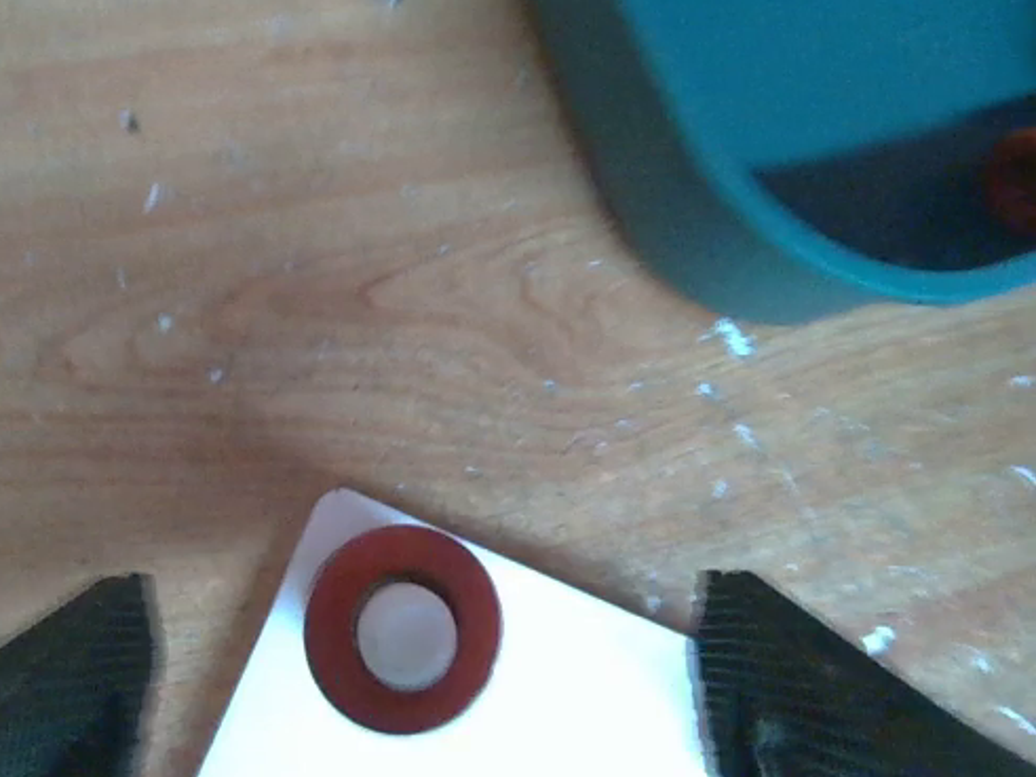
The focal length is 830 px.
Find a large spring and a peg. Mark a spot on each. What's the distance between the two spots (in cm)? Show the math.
Large spring: pixel (336, 634), depth ≈ 11.6 cm
Peg: pixel (408, 634), depth ≈ 11.4 cm
Difference in the image plane ≈ 1.0 cm
Depth difference = 11.6 − 11.4 = 0.2 cm
Total distance = √(difference in the image plane² + depth difference²) = √(1.0² + 0.2²) = 1.0 cm
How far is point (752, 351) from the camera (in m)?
0.21
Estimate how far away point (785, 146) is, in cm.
22.5
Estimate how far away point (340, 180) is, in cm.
20.9
